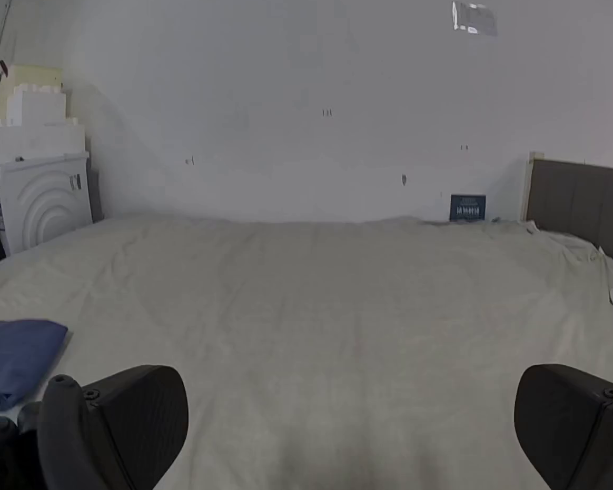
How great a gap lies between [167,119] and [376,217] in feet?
3.575

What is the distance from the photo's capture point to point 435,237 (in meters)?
0.932

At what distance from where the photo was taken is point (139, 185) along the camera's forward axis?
4.530 feet

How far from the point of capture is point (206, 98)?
3.960 ft

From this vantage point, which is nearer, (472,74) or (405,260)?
(405,260)

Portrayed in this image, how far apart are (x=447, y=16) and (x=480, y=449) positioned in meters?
1.479

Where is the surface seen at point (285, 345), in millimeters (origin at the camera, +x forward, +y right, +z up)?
(462, -36, -159)

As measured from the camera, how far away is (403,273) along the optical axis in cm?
68.9

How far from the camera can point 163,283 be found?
660mm

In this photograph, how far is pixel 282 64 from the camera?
112.1cm

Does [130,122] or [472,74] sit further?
[130,122]

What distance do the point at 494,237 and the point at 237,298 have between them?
848 millimetres

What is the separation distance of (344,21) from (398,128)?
0.534 m

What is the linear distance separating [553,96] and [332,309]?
1.443 m

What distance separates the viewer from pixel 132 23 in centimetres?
112.0

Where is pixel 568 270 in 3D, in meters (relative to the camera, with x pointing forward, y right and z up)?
(0.574, 0.677, -0.083)

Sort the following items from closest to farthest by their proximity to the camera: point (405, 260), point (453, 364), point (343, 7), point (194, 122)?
point (453, 364), point (405, 260), point (343, 7), point (194, 122)

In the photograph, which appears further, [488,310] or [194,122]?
[194,122]

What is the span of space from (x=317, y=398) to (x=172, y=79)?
144.1cm

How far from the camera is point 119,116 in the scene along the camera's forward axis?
1286 mm

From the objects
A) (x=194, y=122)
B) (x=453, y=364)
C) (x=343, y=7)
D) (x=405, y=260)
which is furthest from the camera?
(x=194, y=122)

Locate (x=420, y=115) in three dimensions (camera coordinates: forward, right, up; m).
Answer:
(1.111, 0.471, 0.547)

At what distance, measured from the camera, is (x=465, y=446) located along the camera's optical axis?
0.840 feet
